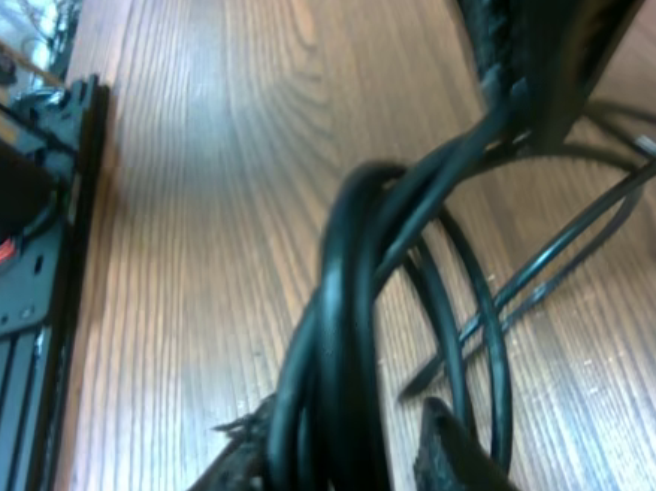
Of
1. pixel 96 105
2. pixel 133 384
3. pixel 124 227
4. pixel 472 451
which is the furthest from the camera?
pixel 96 105

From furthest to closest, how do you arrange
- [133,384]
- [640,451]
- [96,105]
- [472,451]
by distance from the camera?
[96,105], [133,384], [640,451], [472,451]

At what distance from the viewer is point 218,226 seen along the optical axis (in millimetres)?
343

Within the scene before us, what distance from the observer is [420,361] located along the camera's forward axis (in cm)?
24.8

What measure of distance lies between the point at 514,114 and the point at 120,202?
358mm

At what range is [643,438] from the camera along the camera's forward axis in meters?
0.197

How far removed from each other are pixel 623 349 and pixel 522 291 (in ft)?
0.175

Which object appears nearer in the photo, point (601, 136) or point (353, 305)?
point (353, 305)

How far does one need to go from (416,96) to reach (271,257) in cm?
15.0

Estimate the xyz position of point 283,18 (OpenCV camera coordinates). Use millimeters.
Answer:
(-39, -203, 434)

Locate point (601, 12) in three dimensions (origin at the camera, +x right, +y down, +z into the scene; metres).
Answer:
(0.055, -0.047, 0.092)

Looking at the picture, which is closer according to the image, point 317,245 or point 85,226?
point 317,245

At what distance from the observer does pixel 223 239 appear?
13.21 inches

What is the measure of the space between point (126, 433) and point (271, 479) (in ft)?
0.839

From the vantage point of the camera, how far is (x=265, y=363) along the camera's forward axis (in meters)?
0.281

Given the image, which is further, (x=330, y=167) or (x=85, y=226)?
(x=85, y=226)

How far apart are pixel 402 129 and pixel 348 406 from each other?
10.60 inches

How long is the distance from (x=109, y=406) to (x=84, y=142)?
8.71 inches

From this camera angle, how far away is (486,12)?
0.281ft

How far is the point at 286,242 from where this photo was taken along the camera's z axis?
31.5 centimetres

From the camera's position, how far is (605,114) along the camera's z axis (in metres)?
0.273

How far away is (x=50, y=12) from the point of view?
2.531 m

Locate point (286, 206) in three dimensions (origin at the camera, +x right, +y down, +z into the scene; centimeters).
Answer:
(-2.7, -2.6, 32.9)
